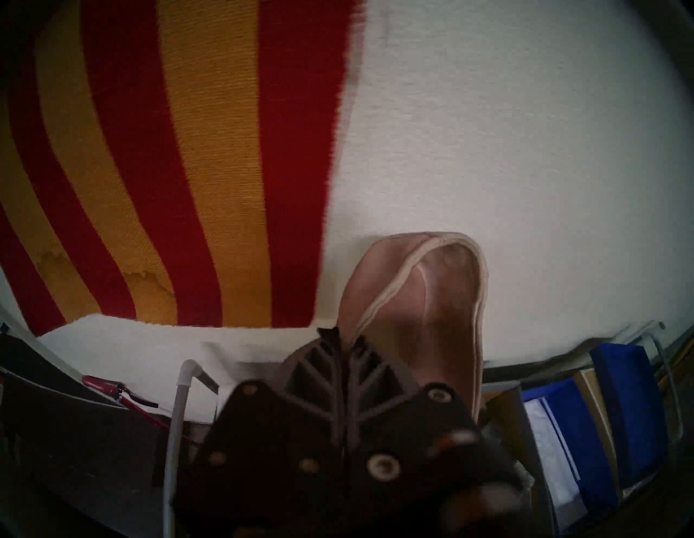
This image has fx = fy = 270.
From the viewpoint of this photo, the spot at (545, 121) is 14.8cm away.
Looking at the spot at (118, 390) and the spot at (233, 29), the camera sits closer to the spot at (233, 29).
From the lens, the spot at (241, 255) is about 22.2cm away.
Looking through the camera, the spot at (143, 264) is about 22.2cm away.
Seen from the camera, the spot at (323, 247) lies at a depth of 21.4cm.
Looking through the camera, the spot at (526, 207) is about 20.4cm away.
